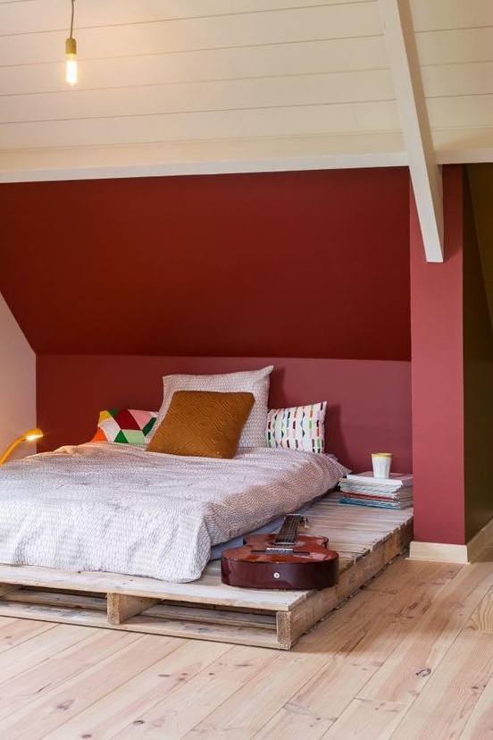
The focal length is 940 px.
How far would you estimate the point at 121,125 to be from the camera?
4.56m

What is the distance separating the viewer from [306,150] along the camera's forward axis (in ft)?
14.4

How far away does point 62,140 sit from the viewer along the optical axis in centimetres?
473

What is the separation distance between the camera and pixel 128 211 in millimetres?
5305

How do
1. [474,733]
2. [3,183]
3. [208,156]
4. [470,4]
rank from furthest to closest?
[3,183], [208,156], [470,4], [474,733]

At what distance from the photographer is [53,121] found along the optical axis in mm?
4633

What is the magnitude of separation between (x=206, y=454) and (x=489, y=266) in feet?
6.15

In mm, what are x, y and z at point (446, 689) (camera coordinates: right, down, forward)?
(640, 1024, 3029)

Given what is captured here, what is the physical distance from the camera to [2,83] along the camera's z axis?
442 centimetres

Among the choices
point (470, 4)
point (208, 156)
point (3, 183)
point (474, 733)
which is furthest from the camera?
point (3, 183)

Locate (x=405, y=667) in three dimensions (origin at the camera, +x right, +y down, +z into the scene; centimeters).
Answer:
(55, 102, 323)

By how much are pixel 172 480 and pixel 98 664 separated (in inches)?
53.8

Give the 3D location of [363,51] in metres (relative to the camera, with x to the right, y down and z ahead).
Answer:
(0.49, -1.32, 3.92)

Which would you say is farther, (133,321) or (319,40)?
(133,321)

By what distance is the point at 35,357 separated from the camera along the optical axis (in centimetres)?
653

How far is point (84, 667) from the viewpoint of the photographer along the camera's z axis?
128 inches

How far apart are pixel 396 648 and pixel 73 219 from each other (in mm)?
3165

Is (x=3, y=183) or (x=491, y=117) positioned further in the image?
(x=3, y=183)

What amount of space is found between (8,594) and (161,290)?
7.54 feet

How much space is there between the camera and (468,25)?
3.72m

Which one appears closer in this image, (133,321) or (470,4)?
(470,4)

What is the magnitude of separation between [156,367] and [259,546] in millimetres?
2612

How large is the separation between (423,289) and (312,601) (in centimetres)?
181
